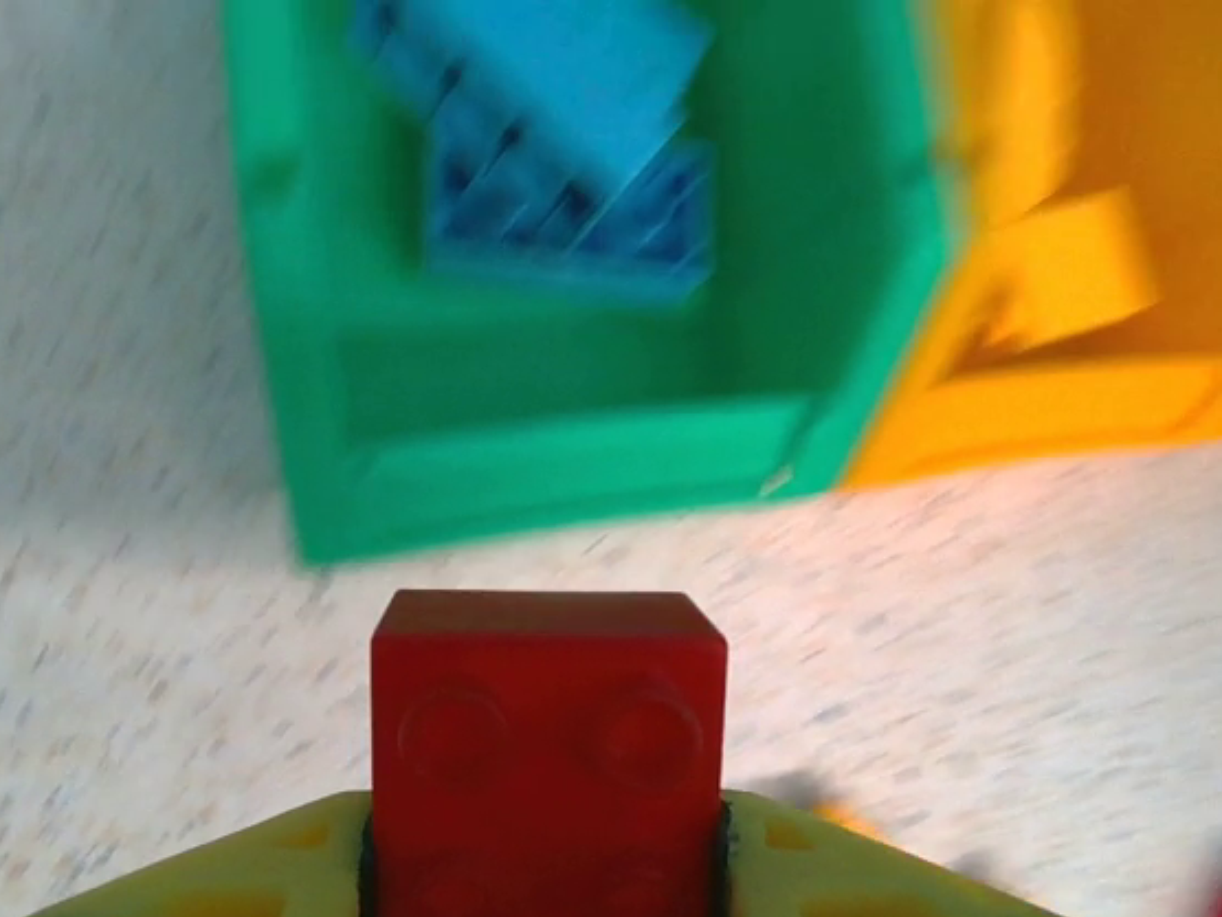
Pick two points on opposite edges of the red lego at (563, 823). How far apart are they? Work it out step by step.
True size ≈ 3.1 cm
Endpoints: (372, 823), (717, 823)
Size in the image = 717 − 372 = 345 px
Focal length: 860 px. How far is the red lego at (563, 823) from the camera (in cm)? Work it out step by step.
Depth = focal length × true size ÷ size in the image = 860 × 3.1 ÷ 345 = 7.7 cm
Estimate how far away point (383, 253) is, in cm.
20.0
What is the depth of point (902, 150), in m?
0.15
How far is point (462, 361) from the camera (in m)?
0.20
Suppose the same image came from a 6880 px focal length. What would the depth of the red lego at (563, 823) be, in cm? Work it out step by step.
Depth = focal length × true size ÷ size in the image = 6880 × 3.1 ÷ 345 = 61.8 cm
